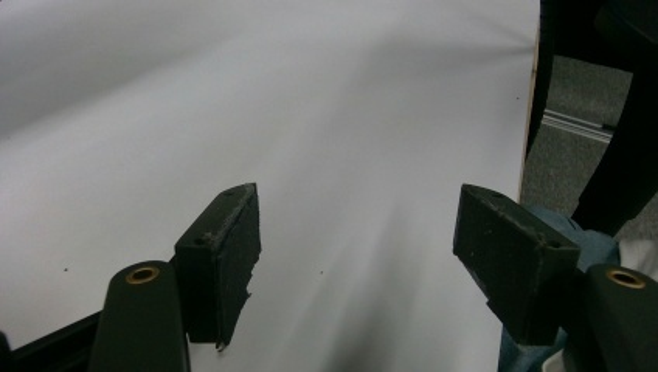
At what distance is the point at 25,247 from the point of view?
0.147 metres

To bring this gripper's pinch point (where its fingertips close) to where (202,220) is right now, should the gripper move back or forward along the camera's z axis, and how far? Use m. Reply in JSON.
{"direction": "back", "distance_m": 0.034}

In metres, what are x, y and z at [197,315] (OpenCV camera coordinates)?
(-0.027, 0.027, 0.070)

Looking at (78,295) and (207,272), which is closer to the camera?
(207,272)

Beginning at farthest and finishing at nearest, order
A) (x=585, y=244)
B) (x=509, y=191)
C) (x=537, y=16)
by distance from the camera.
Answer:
(x=537, y=16)
(x=585, y=244)
(x=509, y=191)

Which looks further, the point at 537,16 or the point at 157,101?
the point at 537,16

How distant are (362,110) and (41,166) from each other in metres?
0.180

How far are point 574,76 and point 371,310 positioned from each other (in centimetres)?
156.0

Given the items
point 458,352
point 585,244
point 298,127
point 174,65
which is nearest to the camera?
point 458,352

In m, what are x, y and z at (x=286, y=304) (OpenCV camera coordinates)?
(-0.016, 0.048, 0.135)

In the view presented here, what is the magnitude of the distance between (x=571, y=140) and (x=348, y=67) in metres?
1.134

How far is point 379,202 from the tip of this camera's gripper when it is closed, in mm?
57

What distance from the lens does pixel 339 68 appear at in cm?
23.9

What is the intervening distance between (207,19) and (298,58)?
9.7 cm

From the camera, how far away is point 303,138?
0.637ft

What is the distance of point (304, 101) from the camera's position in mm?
215

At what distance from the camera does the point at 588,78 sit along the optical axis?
1.285 m

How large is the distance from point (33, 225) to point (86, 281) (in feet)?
0.146

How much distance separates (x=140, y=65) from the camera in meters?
0.234

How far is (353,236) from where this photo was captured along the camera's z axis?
15.5cm

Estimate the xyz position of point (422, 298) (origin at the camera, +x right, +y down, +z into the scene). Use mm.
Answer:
(39, 47, 138)

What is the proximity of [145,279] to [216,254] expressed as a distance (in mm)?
15

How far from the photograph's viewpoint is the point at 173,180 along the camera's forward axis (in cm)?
17.3

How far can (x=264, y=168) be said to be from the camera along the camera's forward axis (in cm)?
17.9

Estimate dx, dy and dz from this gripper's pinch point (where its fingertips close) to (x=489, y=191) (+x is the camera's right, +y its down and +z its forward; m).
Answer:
(0.035, -0.005, -0.019)

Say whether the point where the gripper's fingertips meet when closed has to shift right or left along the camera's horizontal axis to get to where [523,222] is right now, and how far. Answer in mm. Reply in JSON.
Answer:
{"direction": "right", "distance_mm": 34}

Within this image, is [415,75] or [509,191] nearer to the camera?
[509,191]
